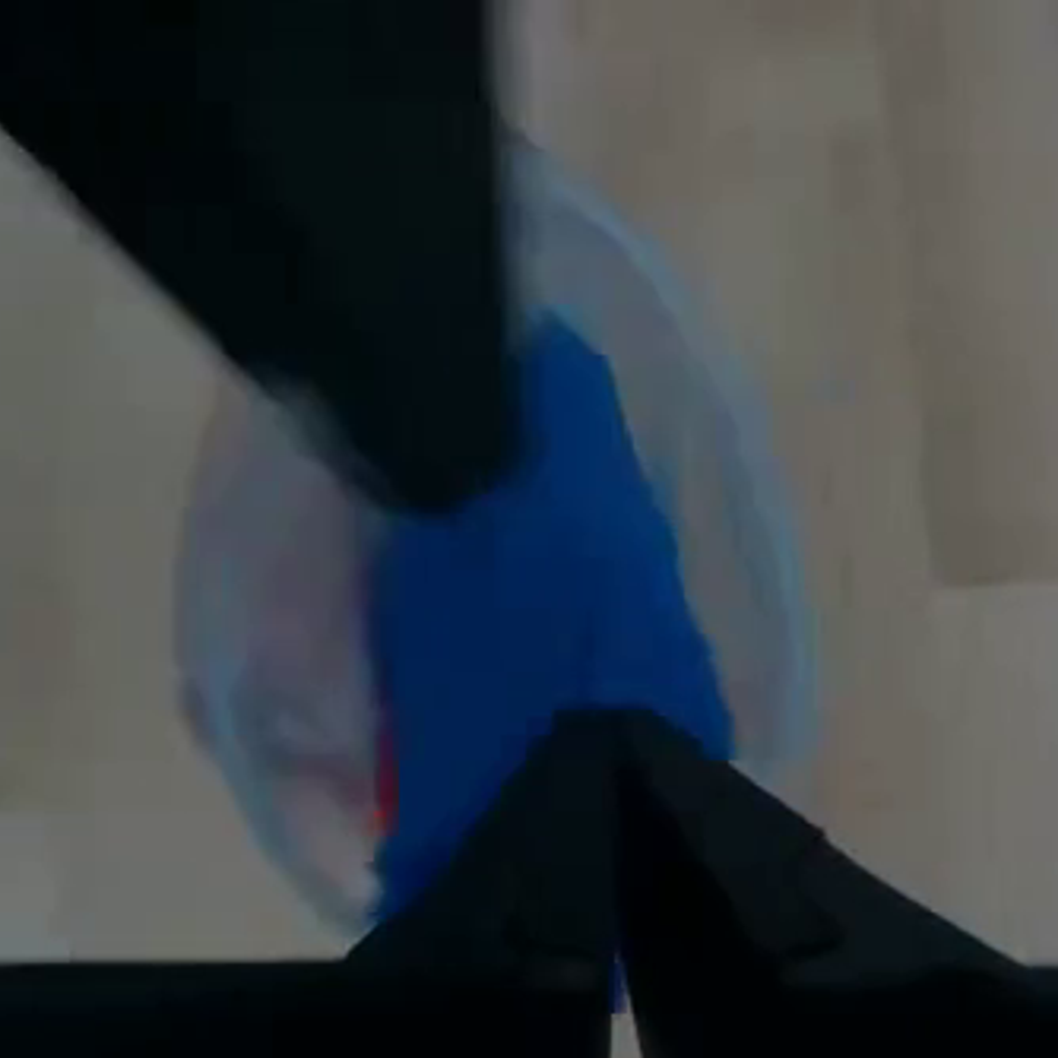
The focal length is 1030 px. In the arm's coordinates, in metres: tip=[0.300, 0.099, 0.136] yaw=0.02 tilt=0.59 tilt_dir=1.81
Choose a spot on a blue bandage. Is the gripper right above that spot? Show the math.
Blue bandage: at (549, 603)
Going straight down, the gripper lands at: (638, 777)
Gap right in the picture ~ -0.007 m
Gap up in the picture ~ 0.015 m
Picture right, in the arm's axes = (cos(yaw), sin(yaw)) = (cos(0.02), sin(0.02)) = (1.000, 0.020)
Picture up, in the arm's axes = (-sin(yaw), cos(yaw)) = (-0.020, 1.000)
Move = gap right * picture right + gap up * picture up = -0.007 * (1.000, 0.020) + 0.015 * (-0.020, 1.000) = (-0.007, 0.015) m
Target = tip + move = (0.300, 0.099) + (-0.007, 0.015) = (0.293, 0.114) m
Length of the move = sqrt((-0.007)**2 + 0.015**2) = 0.017 m
Lined up (within 0.02 m)? 0.017 < 0.02, so yes
